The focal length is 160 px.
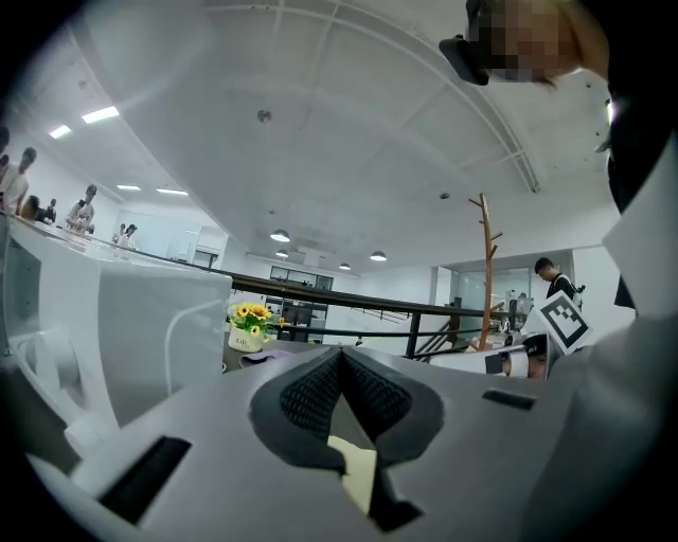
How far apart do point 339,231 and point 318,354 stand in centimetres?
510.6

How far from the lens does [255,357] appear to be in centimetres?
41.5

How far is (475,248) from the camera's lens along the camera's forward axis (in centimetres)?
302.8

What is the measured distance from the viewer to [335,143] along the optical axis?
232.3 centimetres

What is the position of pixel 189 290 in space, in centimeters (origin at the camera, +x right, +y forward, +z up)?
(-16.6, 13.9, -2.2)

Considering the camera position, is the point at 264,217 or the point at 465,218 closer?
the point at 465,218

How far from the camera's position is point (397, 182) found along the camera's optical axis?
299.6 cm

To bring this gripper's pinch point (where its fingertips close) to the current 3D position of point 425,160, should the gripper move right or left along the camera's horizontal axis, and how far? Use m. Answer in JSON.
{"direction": "right", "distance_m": 1.550}

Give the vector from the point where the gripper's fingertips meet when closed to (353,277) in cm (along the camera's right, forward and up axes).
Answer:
(59.3, 644.8, -22.5)

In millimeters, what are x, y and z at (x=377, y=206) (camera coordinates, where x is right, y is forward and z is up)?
(976, 3797, 1614)

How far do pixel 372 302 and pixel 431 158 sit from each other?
9.619 ft

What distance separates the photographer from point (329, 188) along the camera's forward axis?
3410 mm

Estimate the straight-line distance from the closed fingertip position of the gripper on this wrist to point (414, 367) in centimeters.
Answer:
4.9

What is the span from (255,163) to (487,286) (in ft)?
12.984

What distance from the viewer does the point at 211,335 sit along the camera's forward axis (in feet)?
0.719

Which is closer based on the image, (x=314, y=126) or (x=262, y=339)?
(x=262, y=339)

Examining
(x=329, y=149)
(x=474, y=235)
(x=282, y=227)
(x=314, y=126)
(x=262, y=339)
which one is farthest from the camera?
(x=282, y=227)

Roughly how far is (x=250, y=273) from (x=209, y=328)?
6.329m

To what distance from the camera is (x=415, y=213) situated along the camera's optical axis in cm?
374.6

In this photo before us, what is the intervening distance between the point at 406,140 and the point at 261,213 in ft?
13.568

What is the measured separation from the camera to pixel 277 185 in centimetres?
335.7

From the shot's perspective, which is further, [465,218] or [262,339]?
[465,218]

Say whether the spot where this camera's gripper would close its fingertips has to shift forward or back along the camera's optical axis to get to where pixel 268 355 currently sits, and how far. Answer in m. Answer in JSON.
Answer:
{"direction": "forward", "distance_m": 0.309}

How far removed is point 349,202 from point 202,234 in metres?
4.468

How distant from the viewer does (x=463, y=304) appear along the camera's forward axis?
398.4cm

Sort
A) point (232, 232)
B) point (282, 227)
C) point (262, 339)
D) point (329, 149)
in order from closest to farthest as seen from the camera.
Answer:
point (262, 339) < point (329, 149) < point (232, 232) < point (282, 227)

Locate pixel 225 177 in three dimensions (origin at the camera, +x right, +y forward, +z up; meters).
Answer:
(-2.241, 2.511, 1.859)
